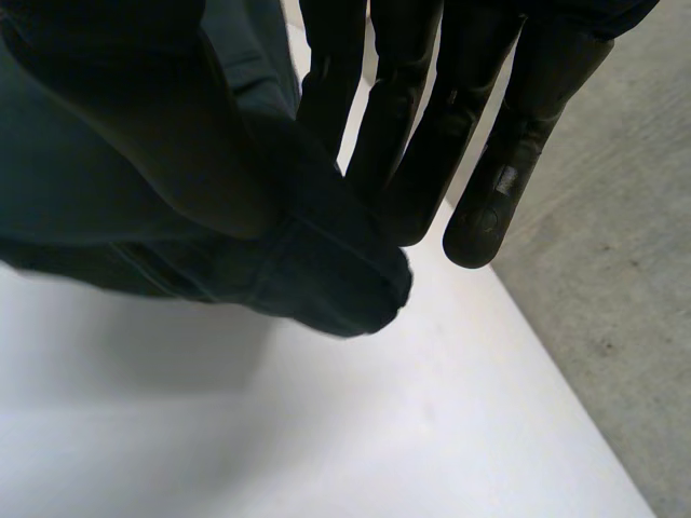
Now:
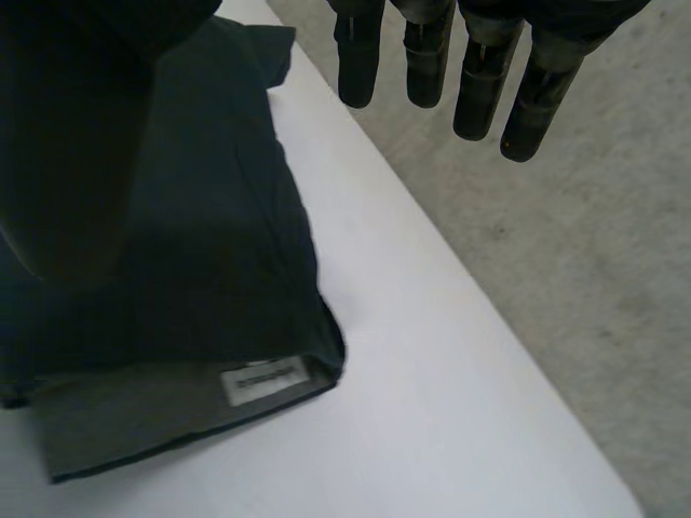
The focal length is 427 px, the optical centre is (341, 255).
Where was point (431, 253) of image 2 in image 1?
[526, 360]
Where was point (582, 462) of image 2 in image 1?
out of view
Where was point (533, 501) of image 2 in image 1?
out of view
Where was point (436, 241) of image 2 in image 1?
[534, 347]
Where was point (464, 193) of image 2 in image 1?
[568, 301]
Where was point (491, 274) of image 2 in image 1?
[596, 392]
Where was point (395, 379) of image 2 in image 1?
[467, 499]
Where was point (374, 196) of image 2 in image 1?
[468, 296]
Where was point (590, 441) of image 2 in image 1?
out of view
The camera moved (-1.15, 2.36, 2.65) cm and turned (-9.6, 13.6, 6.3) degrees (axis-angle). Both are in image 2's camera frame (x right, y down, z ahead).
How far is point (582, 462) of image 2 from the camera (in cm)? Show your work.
Match in image 1: out of view, so can't triangulate
Estimated depth: about 53.9 cm
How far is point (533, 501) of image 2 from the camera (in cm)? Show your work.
Match in image 1: out of view, so can't triangulate
Estimated depth: about 39.4 cm
